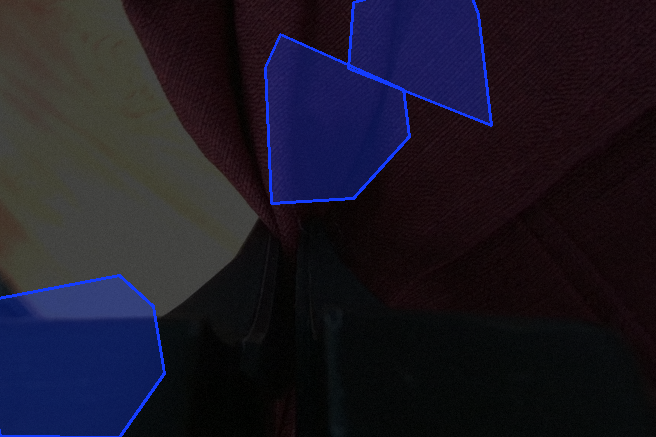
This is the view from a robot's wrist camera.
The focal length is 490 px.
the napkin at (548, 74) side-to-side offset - Right: 6cm.
